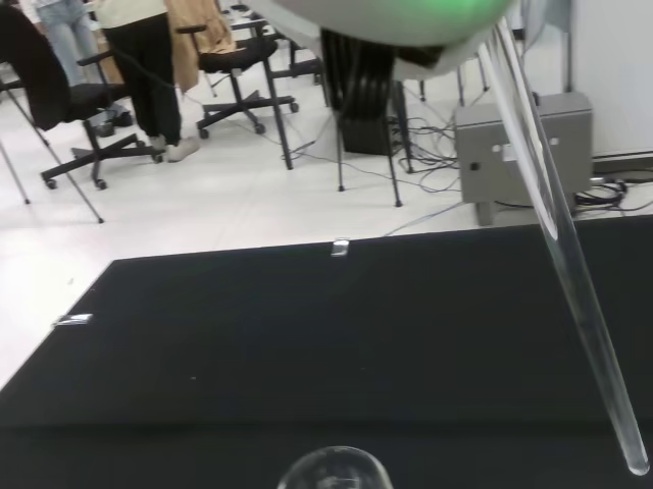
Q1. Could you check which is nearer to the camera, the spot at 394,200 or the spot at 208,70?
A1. spot at 394,200

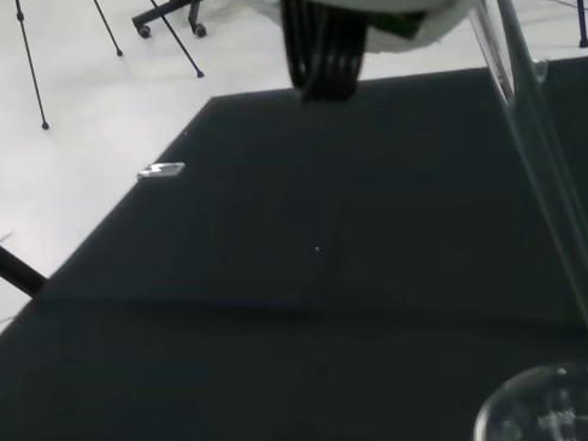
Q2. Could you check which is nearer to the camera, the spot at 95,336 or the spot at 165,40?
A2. spot at 95,336

